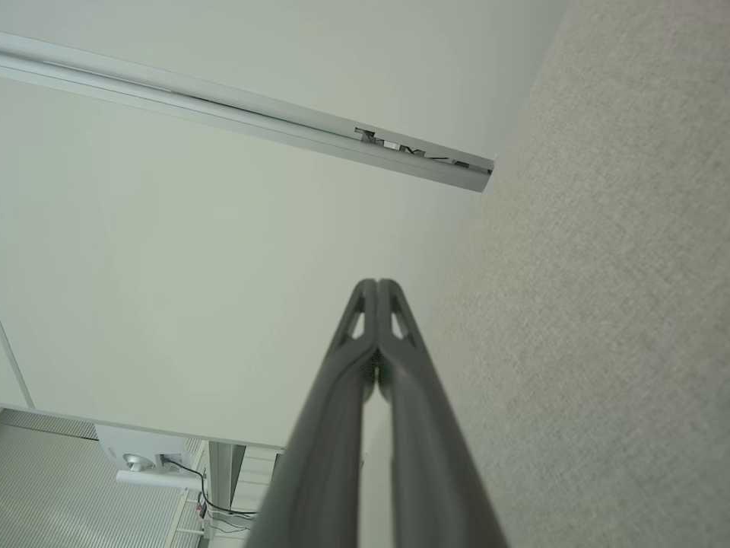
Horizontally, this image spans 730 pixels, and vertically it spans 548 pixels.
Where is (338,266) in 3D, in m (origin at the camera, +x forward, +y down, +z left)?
(0.802, -0.018, 0.055)

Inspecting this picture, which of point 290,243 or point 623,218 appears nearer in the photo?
point 623,218

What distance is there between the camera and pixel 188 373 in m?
1.00

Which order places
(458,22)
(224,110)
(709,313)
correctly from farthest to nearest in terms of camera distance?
(224,110)
(458,22)
(709,313)

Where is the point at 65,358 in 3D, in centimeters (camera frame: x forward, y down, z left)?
(97.9, 21.7, 77.1)

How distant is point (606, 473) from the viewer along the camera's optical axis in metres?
0.17

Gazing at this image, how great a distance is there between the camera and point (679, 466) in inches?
5.34

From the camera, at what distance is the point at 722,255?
0.441 ft

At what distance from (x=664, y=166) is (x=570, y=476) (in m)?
0.16

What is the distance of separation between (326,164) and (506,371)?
522 millimetres

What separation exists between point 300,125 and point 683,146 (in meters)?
0.58

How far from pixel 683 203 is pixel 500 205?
7.53 inches

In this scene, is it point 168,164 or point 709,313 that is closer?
point 709,313

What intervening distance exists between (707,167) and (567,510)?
0.17 metres

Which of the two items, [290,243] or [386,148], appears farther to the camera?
[290,243]

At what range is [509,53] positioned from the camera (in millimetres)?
573

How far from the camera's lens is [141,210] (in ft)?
2.39

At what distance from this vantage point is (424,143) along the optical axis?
661 millimetres

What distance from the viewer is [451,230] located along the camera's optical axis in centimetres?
75.1

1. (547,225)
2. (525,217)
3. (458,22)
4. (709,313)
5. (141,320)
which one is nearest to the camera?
(709,313)

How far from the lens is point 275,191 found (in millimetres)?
705

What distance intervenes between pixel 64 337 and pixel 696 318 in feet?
3.90

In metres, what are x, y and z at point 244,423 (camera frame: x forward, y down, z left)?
(1.130, 0.445, 0.358)
